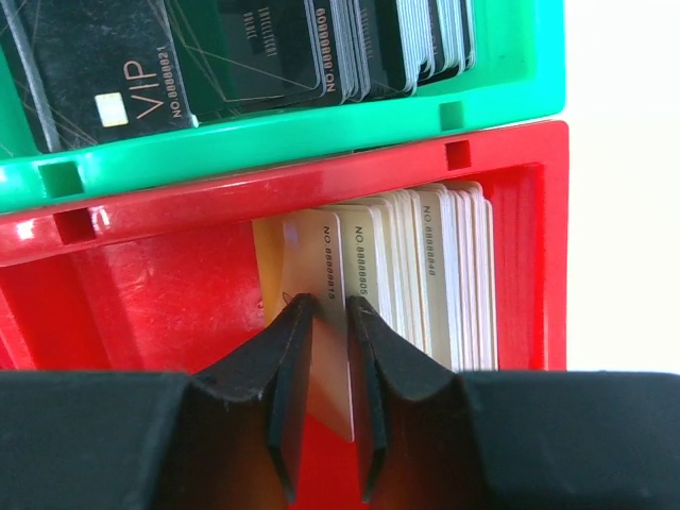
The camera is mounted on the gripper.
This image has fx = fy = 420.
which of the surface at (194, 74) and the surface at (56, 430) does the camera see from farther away the surface at (194, 74)
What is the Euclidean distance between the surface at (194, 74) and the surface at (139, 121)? about 2.7 centimetres
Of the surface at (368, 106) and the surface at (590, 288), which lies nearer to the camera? the surface at (368, 106)
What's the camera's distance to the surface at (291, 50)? about 13.4 centimetres
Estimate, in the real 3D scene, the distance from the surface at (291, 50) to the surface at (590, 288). about 21.2 centimetres
